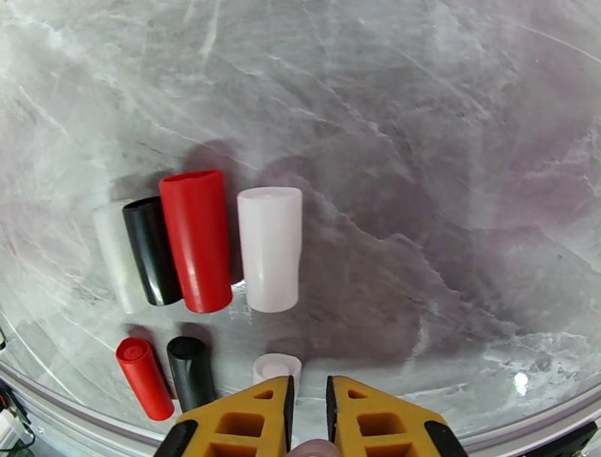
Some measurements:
**distance camera the small red cap at (143, 376)**
10.3 centimeters.

**Give me the range from the camera to the cloudy white cap at (116, 255).**
8.7 centimeters.

**The larger red cap at (194, 240) is how far from the camera?**
7.9 centimeters.

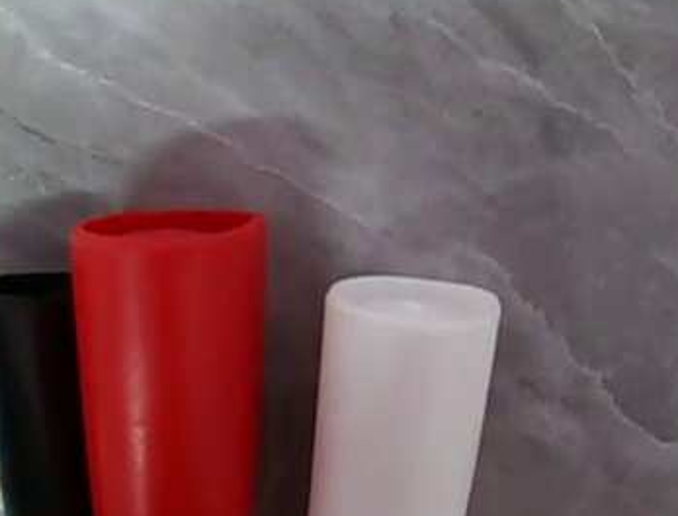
**distance camera the surface at (124, 382)**
6.7 centimeters.

**Give me the range from the camera to the surface at (32, 231).**
7.9 centimeters.

**The surface at (469, 313) is how far from the camera?**
6.9 centimeters.

